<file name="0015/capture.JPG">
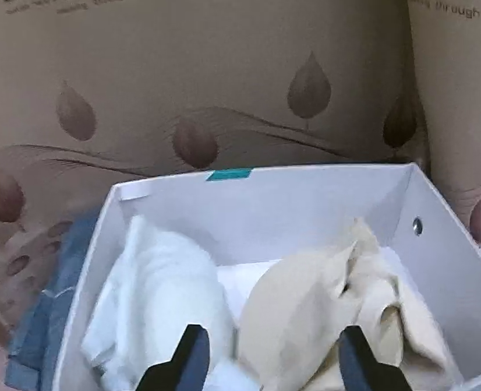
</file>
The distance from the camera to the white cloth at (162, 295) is 247 millimeters.
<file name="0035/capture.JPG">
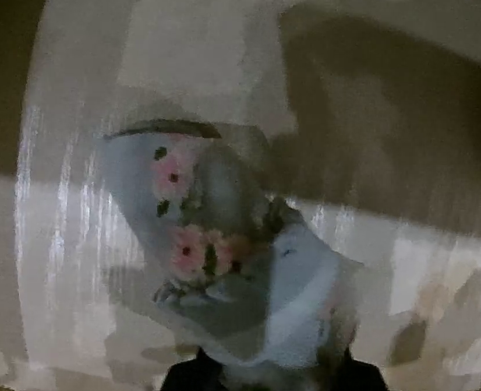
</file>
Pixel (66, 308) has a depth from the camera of 122 millimeters.
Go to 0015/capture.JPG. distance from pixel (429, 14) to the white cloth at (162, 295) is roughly 329 millimeters
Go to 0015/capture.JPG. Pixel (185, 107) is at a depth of 435 millimeters.
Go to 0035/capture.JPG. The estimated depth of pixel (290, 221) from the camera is 93 millimeters.
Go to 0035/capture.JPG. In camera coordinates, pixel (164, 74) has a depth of 110 millimeters.
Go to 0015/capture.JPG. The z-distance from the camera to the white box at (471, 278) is 245 millimeters.
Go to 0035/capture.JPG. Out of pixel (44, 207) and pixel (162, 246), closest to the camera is pixel (162, 246).
